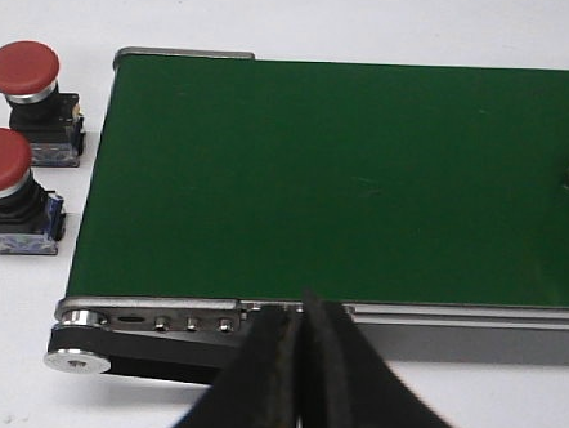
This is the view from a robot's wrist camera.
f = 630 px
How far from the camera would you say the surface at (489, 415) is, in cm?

32.9 cm

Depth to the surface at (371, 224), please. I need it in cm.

30.6 cm

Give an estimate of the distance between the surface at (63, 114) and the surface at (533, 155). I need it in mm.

266 mm

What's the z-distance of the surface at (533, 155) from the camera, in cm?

33.1 cm

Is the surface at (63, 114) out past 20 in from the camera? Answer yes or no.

No

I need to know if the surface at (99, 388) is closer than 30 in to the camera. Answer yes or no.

Yes

